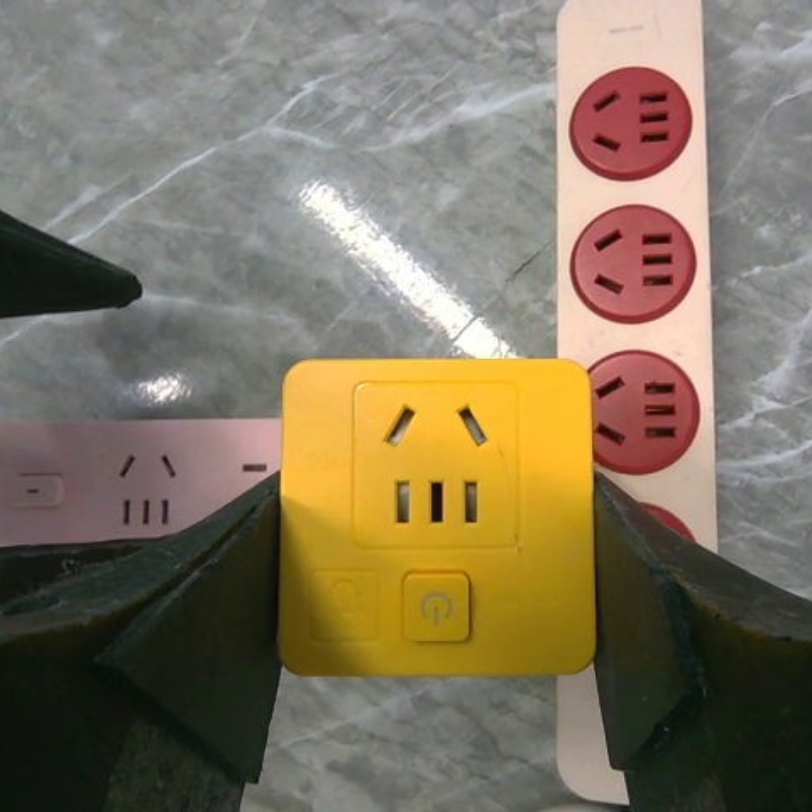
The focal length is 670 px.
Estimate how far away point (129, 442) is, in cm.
21.1
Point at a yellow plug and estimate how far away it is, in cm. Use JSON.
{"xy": [437, 477], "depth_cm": 12.2}
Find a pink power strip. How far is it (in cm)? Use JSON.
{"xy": [12, 482], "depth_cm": 21.2}
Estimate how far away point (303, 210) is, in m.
0.249
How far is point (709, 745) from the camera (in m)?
0.069
